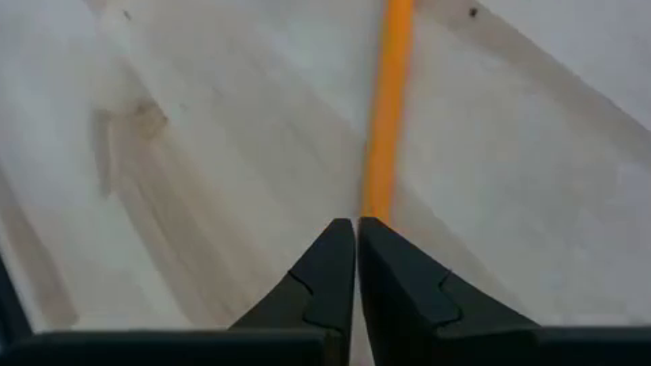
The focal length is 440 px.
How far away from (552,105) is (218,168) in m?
0.098

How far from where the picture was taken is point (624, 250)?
9.4 centimetres

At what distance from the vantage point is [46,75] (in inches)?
7.32

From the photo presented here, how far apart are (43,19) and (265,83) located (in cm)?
12.6

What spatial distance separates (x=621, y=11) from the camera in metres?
0.099

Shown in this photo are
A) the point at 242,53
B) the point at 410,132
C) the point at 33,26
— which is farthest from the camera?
the point at 33,26

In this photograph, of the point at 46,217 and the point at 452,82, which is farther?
the point at 46,217

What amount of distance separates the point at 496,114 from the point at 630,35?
1.30 inches

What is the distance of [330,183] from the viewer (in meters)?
0.125

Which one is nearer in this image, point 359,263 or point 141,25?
point 359,263

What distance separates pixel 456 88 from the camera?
0.113 m

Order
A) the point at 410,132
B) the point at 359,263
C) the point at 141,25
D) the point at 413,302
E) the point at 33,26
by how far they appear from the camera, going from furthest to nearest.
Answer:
1. the point at 33,26
2. the point at 141,25
3. the point at 410,132
4. the point at 359,263
5. the point at 413,302

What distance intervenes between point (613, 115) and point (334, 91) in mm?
70

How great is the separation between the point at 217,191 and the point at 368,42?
2.60 inches

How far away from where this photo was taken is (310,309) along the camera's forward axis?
0.063 metres

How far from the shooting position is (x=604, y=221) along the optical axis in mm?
96

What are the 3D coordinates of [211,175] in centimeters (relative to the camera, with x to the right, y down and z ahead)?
(-3.7, -0.2, 14.3)

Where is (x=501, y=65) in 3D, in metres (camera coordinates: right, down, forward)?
(0.044, -0.029, 0.109)

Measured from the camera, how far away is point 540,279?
100 mm

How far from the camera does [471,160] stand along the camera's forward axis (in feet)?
0.359

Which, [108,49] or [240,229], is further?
[108,49]

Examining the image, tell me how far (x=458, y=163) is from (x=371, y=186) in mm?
23

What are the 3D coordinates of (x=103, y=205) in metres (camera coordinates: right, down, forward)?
(-0.083, 0.008, 0.163)
